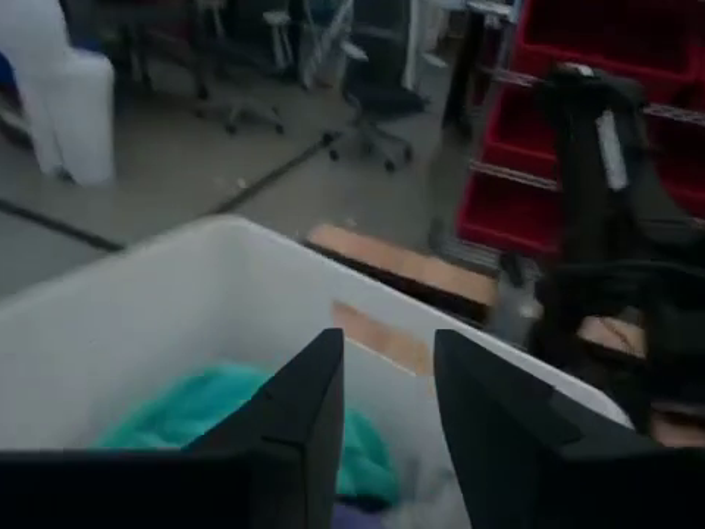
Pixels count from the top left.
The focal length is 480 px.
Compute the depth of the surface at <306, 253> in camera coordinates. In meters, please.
0.342 m
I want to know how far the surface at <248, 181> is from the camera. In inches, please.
117.4 in
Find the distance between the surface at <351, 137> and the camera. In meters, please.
3.825 m
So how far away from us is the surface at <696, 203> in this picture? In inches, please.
71.4 in
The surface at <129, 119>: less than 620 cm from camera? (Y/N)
Y
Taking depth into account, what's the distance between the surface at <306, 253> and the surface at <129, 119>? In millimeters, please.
3763 mm
